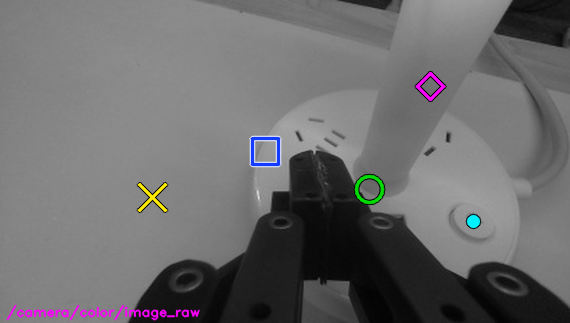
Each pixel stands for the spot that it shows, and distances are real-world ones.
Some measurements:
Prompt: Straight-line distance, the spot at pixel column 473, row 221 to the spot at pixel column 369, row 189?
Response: Roughly 4.2 cm in a straight line.

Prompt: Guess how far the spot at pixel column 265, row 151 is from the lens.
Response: Approximately 14.2 cm.

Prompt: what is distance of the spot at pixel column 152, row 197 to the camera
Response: It's about 16.2 cm away.

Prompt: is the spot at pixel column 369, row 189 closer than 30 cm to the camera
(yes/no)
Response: yes

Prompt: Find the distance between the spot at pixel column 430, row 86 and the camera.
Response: Around 8.0 cm.

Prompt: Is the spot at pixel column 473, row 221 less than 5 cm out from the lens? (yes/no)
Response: no

